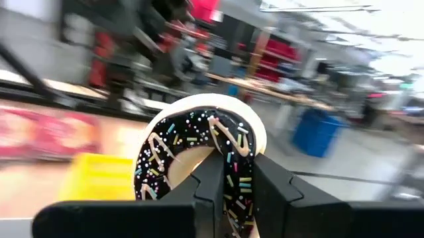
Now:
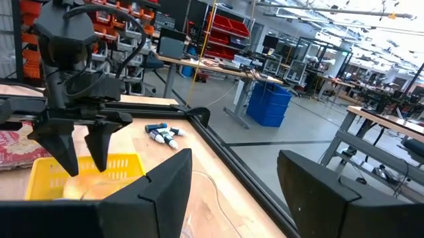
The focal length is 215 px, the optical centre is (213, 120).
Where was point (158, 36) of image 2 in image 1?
[208, 55]
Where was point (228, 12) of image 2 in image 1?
[278, 36]
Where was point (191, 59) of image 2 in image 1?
[239, 79]
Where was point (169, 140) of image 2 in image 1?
hidden
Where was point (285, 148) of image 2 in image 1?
[332, 183]
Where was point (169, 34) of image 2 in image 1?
[223, 53]
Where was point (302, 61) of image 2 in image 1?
[357, 90]
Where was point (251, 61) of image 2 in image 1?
[300, 86]
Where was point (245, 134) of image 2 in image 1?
[286, 161]
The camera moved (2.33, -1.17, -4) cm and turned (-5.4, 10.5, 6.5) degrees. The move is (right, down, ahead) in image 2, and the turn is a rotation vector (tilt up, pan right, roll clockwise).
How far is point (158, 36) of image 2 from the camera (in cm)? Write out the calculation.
Same point in image 1: (208, 55)
Lens distortion: small
Corrected for the turn = (208, 55) rotated by (5.4, -10.5, -6.5) degrees = (158, 34)
Parallax in y = 34 − 36 = -2 px, too small to triangulate
Estimated depth ≈ 213.3 cm
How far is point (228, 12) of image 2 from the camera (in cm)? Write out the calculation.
Same point in image 1: (278, 36)
Lens distortion: small
Corrected for the turn = (278, 36) rotated by (5.4, -10.5, -6.5) degrees = (228, 10)
Parallax in y = 10 − 12 = -2 px, too small to triangulate
Estimated depth ≈ 476.7 cm
